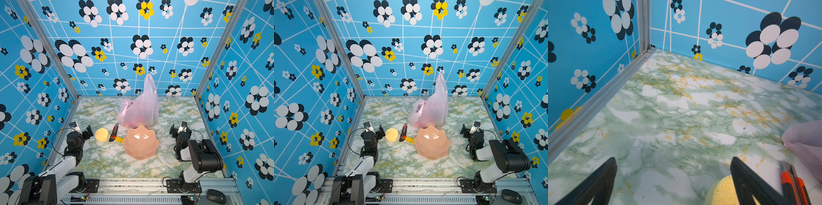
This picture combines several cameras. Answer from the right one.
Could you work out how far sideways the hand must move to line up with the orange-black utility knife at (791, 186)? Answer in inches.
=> To be in line with the orange-black utility knife at (791, 186), the fingertips should slide 7.5 in to the right.
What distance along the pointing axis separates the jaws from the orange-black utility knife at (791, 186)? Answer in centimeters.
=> The fingertips would draw level with the orange-black utility knife at (791, 186) after a forward move of 4.2 cm.
